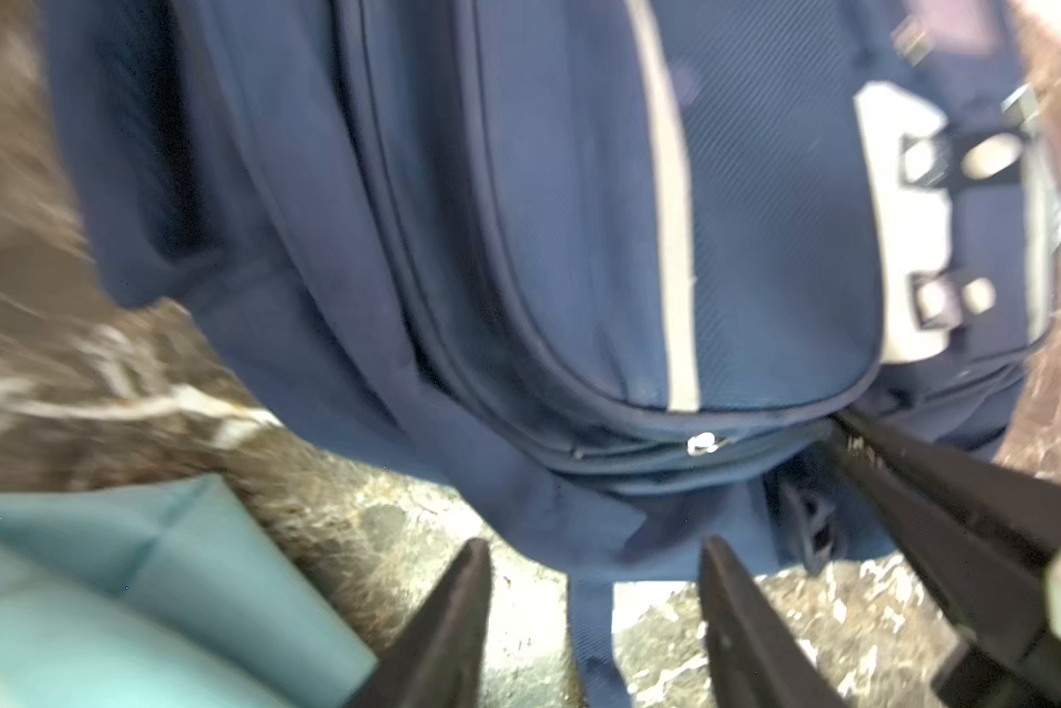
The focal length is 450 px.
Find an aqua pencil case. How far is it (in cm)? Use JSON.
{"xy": [140, 573], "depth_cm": 12.0}
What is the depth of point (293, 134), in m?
0.099
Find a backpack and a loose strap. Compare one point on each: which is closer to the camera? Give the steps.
Backpack: pixel (594, 183), depth ≈ 12.0 cm
Loose strap: pixel (594, 630), depth ≈ 20.7 cm
Compare the depths: 12.0 < 20.7
Closer to the camera: backpack
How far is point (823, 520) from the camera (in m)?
0.169
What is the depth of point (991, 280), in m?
0.211
